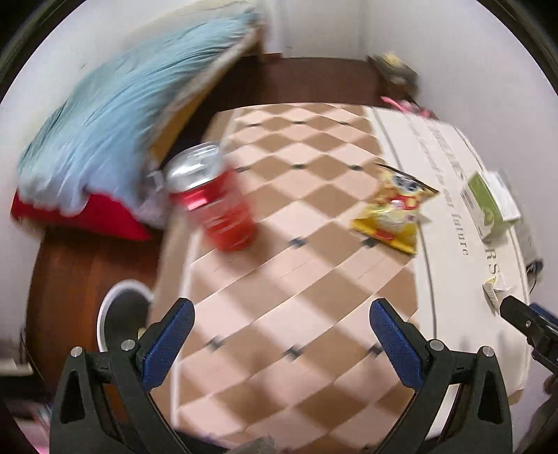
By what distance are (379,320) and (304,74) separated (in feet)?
6.389

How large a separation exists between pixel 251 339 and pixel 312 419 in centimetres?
10.7

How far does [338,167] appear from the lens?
29.0 cm

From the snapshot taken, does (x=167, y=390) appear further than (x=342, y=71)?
No

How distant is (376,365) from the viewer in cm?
17.1

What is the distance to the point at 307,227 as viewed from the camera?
250mm

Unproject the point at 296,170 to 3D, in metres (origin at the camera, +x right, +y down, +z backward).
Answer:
(0.022, -0.093, -0.292)

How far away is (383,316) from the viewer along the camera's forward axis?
9.0 cm

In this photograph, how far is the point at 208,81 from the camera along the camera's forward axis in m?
0.605

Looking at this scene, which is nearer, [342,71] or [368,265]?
[368,265]

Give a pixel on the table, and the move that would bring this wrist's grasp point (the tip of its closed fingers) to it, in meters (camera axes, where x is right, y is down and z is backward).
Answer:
[314, 349], offset (0.033, 0.075, -0.057)

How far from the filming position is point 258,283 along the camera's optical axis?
0.225 meters

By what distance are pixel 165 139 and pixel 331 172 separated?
1.617ft

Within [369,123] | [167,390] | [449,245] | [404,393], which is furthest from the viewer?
[369,123]

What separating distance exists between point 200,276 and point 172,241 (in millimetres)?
68

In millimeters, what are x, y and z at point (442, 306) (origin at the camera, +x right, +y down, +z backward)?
(187, 80, -187)

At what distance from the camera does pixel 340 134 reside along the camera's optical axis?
1.069 feet

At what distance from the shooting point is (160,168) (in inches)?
19.50
